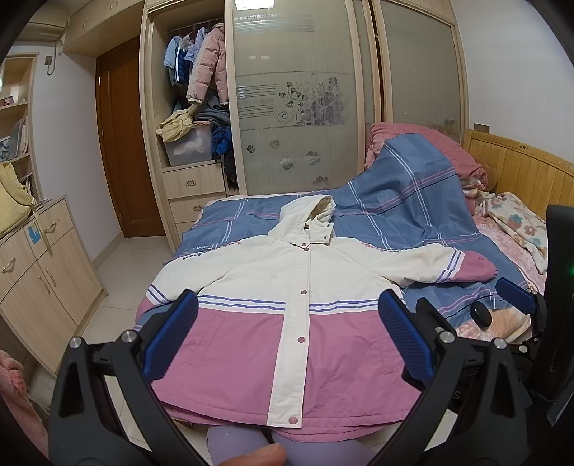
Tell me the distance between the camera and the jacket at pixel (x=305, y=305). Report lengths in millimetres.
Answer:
499
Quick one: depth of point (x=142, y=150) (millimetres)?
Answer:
1610
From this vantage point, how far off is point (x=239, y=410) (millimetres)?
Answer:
270
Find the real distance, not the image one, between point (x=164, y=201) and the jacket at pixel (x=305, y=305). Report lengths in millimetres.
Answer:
1324
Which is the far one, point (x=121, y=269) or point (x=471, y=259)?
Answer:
point (x=121, y=269)
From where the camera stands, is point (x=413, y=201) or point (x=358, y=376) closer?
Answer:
point (x=358, y=376)
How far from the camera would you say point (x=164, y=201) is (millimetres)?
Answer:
1387
